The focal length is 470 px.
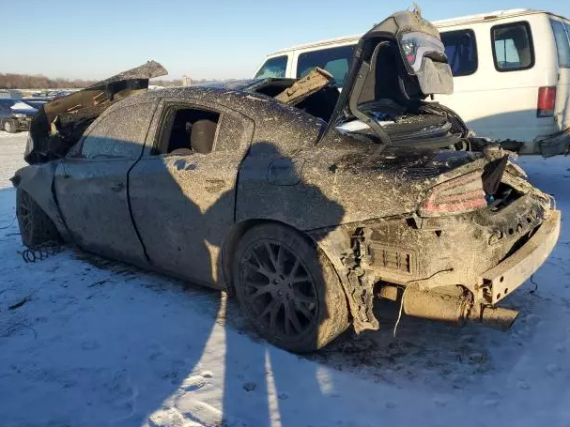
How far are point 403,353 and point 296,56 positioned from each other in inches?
268

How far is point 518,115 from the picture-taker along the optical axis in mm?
6406

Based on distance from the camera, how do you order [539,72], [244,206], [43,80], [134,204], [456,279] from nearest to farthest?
[456,279], [244,206], [134,204], [539,72], [43,80]

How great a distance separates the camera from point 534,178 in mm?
7543

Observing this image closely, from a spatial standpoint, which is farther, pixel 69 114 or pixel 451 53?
pixel 451 53

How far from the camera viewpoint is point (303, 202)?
8.72ft

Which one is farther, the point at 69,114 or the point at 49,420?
the point at 69,114

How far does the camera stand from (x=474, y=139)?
11.2ft

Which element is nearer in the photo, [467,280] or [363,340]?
[467,280]

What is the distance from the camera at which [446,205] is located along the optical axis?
7.68ft

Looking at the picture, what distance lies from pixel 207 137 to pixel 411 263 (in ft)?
6.18

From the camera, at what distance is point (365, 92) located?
3.45 m

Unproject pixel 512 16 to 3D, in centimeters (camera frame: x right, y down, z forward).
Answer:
(306, -265, 630)

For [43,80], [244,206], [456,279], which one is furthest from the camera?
[43,80]

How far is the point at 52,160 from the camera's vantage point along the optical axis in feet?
15.1

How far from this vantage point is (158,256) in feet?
12.0

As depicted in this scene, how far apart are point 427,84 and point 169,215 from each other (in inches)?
79.1

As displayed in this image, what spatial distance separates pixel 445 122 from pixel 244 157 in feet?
5.20

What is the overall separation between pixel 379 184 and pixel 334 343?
3.92 feet

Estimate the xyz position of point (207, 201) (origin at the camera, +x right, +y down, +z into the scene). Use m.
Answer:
(-0.52, -0.08, 3.14)

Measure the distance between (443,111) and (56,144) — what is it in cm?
379

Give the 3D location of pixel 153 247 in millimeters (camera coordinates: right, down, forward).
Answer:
(-1030, 265, 3655)

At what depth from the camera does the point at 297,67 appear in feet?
28.0
